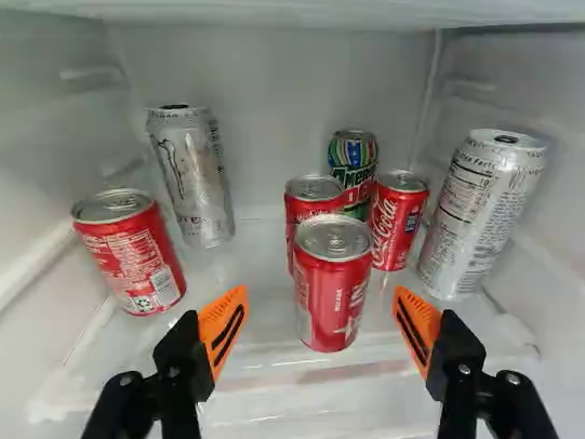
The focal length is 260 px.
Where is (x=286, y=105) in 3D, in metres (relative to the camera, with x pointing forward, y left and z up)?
(0.348, 0.007, 0.144)

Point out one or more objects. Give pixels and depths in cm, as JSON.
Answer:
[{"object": "green-blue can", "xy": [354, 165], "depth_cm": 32.4}, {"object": "upright red can", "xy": [332, 290], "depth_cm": 16.6}, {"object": "tilted red can", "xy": [133, 260], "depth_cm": 21.3}, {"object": "tall white can", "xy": [194, 181], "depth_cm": 28.3}, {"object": "large silver can", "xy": [480, 217], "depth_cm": 19.3}]

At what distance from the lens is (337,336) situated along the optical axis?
19.3cm

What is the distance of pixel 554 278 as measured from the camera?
180mm

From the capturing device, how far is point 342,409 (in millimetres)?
171

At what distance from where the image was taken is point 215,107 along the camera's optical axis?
0.347 meters

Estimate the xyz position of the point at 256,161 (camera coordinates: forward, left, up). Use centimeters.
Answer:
(37.9, 4.8, 7.9)

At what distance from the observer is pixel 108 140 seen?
292 millimetres

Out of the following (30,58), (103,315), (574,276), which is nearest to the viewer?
(574,276)

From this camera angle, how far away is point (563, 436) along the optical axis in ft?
0.540

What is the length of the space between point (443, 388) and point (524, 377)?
3.4 cm

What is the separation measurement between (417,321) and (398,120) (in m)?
0.307

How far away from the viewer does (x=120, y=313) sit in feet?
0.855

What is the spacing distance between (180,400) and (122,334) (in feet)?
0.581

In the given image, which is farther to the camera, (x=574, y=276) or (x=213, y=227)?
(x=213, y=227)

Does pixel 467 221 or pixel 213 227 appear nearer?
pixel 467 221

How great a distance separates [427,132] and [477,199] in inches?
7.89

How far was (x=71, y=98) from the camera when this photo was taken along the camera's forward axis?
0.809ft
